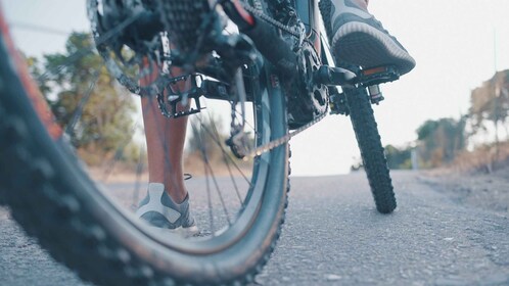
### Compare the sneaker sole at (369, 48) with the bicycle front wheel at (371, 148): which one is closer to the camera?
sneaker sole

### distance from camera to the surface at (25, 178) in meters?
1.14

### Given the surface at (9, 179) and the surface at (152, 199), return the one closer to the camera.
surface at (9, 179)

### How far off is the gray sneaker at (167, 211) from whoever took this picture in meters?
1.89

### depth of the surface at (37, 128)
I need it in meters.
1.15

